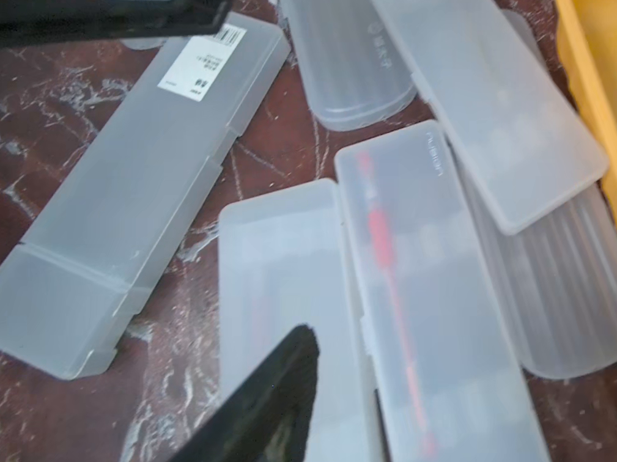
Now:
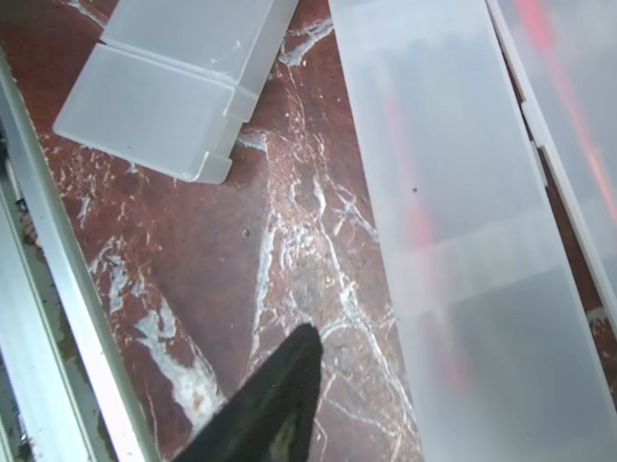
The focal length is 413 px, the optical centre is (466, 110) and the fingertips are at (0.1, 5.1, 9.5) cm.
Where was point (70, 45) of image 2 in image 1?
out of view
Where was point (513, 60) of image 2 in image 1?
[358, 277]
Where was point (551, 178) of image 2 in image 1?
[375, 385]
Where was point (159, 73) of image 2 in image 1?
[64, 275]
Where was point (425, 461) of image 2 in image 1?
out of view
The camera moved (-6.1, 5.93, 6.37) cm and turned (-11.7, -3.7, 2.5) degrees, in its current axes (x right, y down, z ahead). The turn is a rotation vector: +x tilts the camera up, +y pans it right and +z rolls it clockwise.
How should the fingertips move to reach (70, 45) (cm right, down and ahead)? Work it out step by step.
In image 1: out of view, so can't triangulate
Estimated depth ≈ 22.1 cm
Right of the camera ≈ -21.3 cm
Down from the camera ≈ -3.2 cm
From the fingertips = (right, down, depth) - fingertips = (-21.3, -3.2, 22.1) - (0.1, 5.1, 9.5) = (-21.4, -8.3, 12.6) cm
Would the fingertips close on that exact spot? no
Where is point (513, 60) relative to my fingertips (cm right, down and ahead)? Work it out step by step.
In image 1: (358, 277)
Lens distortion: small, but non-square pixels can throw off triangulation
Estimated depth ≈ 18.0 cm
Right of the camera ≈ 2.0 cm
Down from the camera ≈ -2.0 cm
From the fingertips = (right, down, depth) - fingertips = (2.0, -2.0, 18.0) - (0.1, 5.1, 9.5) = (1.9, -7.1, 8.5) cm
Would the fingertips close on that exact spot? no
